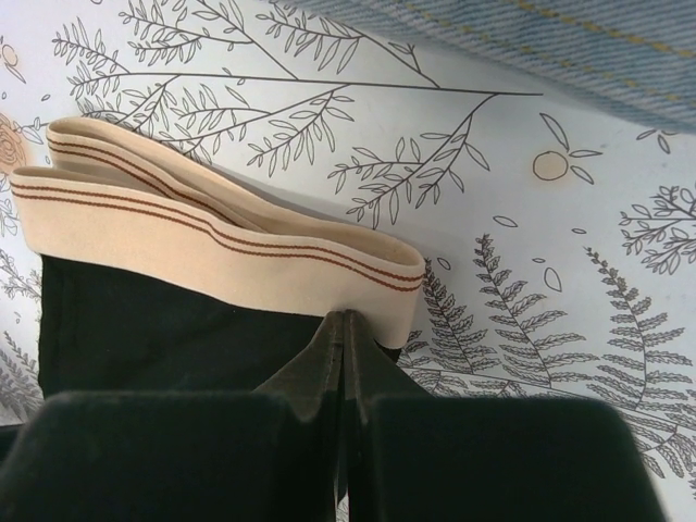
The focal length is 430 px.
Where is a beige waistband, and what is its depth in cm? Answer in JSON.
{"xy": [122, 201], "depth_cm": 15.1}
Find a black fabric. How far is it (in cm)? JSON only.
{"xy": [120, 328], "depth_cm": 19.3}
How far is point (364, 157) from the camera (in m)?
0.131
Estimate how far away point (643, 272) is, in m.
0.115
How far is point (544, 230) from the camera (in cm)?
12.0
